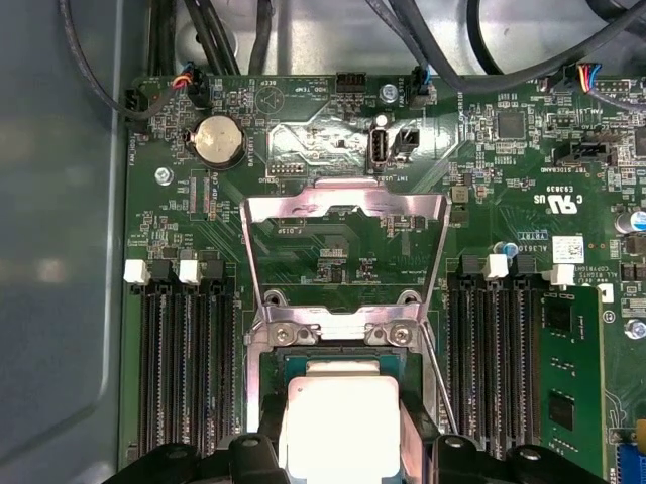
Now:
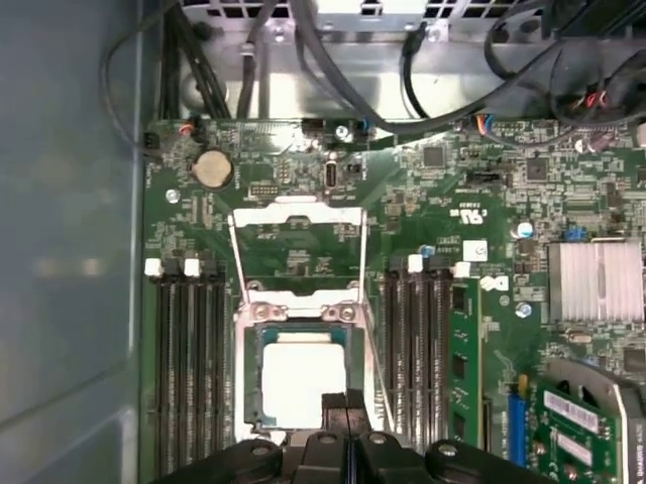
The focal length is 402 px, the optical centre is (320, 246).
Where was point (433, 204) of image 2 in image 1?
[511, 187]
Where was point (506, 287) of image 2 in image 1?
[610, 299]
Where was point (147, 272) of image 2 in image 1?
[129, 278]
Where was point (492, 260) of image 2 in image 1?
[590, 262]
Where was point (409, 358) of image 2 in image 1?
[483, 395]
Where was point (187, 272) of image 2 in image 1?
[182, 278]
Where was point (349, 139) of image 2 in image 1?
[399, 102]
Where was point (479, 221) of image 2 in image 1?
[573, 210]
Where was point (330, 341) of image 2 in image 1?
[378, 372]
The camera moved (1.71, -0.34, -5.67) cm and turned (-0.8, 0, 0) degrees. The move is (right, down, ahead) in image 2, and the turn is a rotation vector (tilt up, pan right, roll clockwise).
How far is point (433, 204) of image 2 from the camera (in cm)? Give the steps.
In image 1: (511, 187)
Lens distortion: small
Without the rotation = (511, 187) rotated by (0.8, 0, 0) degrees = (511, 181)
Disparity in x = 511 - 433 = 78 px
Pixels from centre = 511 - 320 = 191 px
Depth = (focal length · move right - pixels from centre · move ahead) / disparity = (402 · 1.71 - 191 · (-5.67)) / 78 = (687.42 - (-1082.97)) / 78 = 1770.39 / 78 = 22.7 cm
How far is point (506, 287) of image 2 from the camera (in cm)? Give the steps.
In image 1: (610, 299)
Lens distortion: small
Without the rotation = (610, 299) rotated by (0.8, 0, 0) degrees = (609, 293)
Disparity in x = 609 - 506 = 103 px
Pixels from centre = 609 - 320 = 289 px
Depth = (focal length · move right - pixels from centre · move ahead) / disparity = (402 · 1.71 - 289 · (-5.67)) / 103 = (687.42 - (-1638.63)) / 103 = 2326.05 / 103 = 22.6 cm
